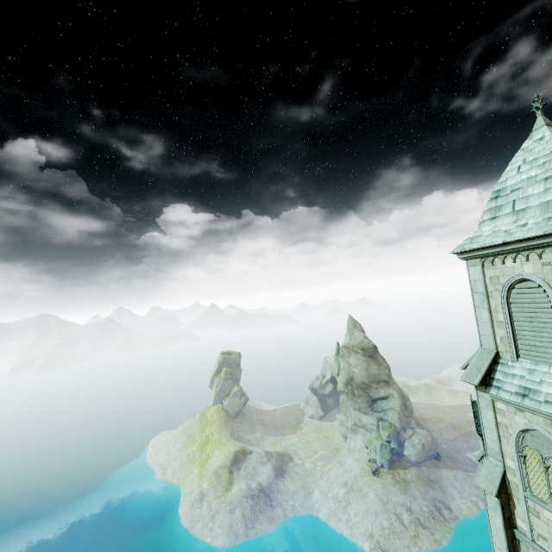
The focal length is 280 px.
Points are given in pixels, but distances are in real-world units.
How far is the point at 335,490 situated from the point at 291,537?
10.8 metres

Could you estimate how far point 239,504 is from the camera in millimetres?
51750

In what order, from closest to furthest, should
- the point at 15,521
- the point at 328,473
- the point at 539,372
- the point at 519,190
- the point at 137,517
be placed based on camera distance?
the point at 539,372 < the point at 519,190 < the point at 328,473 < the point at 137,517 < the point at 15,521

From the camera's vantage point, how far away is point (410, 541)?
43375mm

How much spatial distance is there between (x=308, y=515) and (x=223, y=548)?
15.8 metres

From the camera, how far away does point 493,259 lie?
12.6 m

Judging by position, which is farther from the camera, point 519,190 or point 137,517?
point 137,517

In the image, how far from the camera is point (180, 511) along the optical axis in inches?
2211

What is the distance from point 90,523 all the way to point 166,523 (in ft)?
67.0

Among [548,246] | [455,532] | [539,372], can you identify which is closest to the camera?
[548,246]

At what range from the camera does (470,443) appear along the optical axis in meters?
62.7

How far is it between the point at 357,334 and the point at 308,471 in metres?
32.3

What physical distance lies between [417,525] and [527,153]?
5760 cm

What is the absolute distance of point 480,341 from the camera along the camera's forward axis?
13602 mm

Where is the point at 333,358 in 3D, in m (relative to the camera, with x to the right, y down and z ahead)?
(15.72, 22.57, 75.62)

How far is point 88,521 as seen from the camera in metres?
63.1

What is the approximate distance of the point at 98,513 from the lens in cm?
6450

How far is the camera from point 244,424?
250 ft

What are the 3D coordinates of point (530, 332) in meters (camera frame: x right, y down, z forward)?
(10.65, 2.37, 11.57)

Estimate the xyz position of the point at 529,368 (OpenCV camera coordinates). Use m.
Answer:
(10.59, 3.88, 11.55)

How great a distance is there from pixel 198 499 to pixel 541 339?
65502 millimetres

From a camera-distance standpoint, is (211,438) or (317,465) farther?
(211,438)
